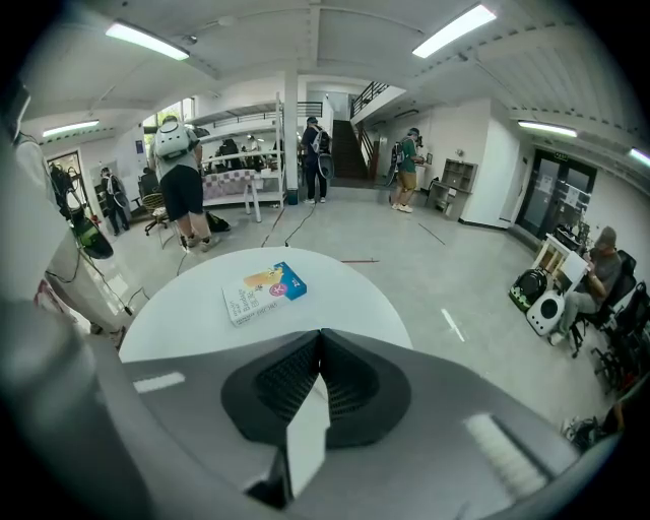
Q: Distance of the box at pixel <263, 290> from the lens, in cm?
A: 24.4 cm.
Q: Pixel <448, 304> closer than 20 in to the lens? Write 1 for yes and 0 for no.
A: 0
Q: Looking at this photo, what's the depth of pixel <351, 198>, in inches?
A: 124.0 in.
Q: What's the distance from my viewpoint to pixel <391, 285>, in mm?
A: 1186 mm.
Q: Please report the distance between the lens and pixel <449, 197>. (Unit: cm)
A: 246.5 cm.
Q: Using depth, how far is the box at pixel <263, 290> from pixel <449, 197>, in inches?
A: 143.3 in.
